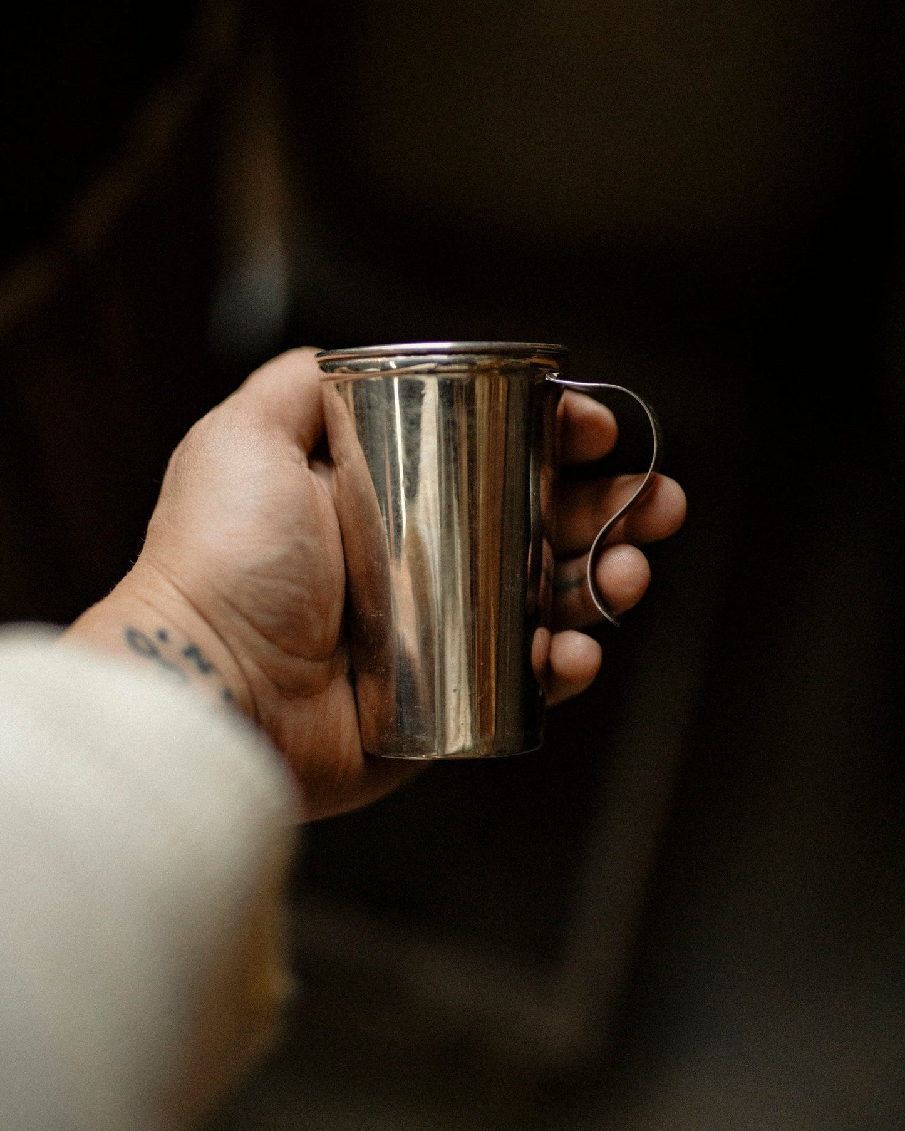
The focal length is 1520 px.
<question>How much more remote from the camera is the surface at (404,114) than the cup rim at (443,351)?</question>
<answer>20.3cm</answer>
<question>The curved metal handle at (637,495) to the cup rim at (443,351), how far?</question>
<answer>7.6cm</answer>
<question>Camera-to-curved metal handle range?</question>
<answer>44.4cm</answer>
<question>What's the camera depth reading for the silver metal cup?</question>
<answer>42.7cm</answer>
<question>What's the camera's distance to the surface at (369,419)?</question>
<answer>42.5cm</answer>
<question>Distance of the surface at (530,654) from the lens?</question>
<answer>44.2cm</answer>
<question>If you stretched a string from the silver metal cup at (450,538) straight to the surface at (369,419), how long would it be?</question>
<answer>4.0cm</answer>
